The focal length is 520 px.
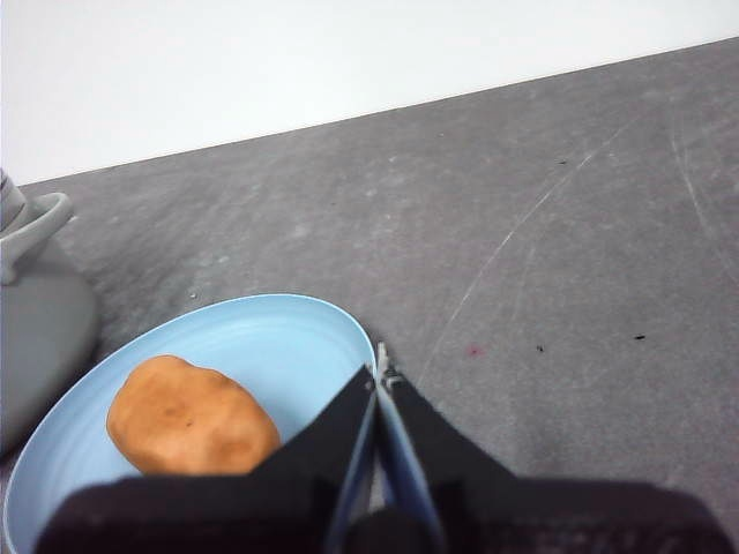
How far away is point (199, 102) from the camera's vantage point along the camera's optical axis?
781mm

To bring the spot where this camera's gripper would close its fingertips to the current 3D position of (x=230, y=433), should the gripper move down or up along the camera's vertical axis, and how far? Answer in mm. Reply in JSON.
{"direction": "down", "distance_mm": 46}

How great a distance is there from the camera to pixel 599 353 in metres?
0.283

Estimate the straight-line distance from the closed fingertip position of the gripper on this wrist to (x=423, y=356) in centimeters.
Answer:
18.3

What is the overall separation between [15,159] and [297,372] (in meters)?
0.811

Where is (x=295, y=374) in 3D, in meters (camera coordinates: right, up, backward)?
(-0.052, -0.061, -0.321)

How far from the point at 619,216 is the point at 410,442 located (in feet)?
1.155

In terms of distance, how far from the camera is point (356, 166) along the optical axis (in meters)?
0.596

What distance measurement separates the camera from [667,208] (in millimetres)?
381

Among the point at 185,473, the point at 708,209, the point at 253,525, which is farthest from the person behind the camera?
the point at 708,209

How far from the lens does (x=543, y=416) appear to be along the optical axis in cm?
25.9

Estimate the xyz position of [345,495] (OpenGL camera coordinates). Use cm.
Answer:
(-0.5, -3.4, -8.1)

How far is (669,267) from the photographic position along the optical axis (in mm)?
328

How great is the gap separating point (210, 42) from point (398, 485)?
0.769 meters

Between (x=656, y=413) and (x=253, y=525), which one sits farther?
(x=656, y=413)

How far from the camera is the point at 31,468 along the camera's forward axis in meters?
0.279

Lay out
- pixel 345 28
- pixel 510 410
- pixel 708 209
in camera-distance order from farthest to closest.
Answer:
1. pixel 345 28
2. pixel 708 209
3. pixel 510 410

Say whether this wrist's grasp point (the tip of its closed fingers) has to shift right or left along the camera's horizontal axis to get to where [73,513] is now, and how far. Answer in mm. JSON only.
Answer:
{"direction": "left", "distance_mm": 30}

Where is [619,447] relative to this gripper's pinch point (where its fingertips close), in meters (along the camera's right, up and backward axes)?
(0.108, -0.051, -0.102)

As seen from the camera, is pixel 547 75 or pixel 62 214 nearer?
pixel 62 214

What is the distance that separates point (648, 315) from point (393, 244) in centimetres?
20.1

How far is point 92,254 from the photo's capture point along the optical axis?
0.559 metres

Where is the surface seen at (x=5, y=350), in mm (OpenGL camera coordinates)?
(-216, -43, -301)

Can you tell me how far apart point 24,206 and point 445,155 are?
38.6 cm

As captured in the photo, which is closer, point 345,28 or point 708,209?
point 708,209

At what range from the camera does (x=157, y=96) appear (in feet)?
2.565

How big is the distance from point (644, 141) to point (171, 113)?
0.654 m
